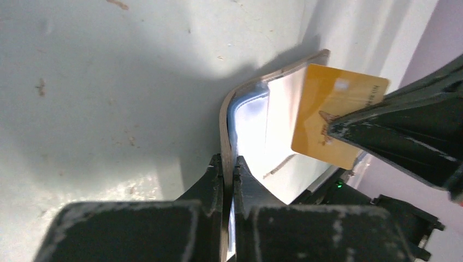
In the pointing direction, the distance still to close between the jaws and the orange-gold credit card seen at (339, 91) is 4.8 cm.
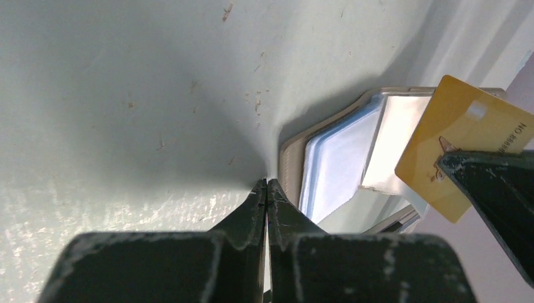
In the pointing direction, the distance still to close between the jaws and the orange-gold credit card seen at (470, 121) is 3.3 cm.
